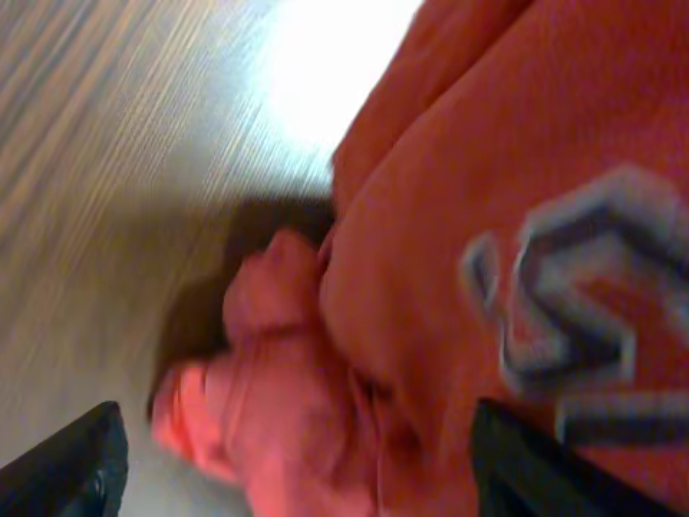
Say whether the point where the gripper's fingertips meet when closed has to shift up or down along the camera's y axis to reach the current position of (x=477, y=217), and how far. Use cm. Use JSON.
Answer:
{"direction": "up", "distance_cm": 4.2}

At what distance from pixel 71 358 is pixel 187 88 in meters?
0.136

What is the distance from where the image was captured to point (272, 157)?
0.247 metres

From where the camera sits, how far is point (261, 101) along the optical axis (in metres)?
0.243

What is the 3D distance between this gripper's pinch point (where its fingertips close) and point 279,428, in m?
0.111

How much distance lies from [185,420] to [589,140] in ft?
0.616

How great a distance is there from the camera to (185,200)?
0.219 meters

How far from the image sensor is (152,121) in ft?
0.689

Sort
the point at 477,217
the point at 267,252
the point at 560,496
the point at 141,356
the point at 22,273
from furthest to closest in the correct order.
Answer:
the point at 267,252 > the point at 141,356 > the point at 22,273 > the point at 477,217 > the point at 560,496

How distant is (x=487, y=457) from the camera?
91 millimetres

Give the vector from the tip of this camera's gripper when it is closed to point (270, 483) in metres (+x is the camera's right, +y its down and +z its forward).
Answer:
(-0.022, 0.062, 0.101)

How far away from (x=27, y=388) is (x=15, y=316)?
3.0 centimetres

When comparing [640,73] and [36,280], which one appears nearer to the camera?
[640,73]

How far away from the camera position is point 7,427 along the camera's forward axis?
0.175 m

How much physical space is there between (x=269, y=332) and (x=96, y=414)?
13.4 centimetres

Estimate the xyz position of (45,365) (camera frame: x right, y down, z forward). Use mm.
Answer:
(-126, 45, 183)

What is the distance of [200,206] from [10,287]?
8.8 cm

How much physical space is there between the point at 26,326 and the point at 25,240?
3.6 centimetres

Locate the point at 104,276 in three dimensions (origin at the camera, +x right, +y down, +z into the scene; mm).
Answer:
(-107, 8, 197)

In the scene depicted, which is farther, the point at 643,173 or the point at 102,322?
the point at 102,322

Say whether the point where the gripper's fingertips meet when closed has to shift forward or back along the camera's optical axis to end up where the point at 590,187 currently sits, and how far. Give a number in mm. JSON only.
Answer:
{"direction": "back", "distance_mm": 17}

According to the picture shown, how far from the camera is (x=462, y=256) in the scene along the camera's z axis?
105 mm

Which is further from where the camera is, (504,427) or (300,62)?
(300,62)

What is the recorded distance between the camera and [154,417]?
0.205 metres

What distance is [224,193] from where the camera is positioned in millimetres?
231

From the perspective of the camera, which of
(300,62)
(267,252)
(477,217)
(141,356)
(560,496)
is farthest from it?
(300,62)

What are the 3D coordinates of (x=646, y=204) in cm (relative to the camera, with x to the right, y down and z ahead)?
(4.3, -0.8, 7.1)
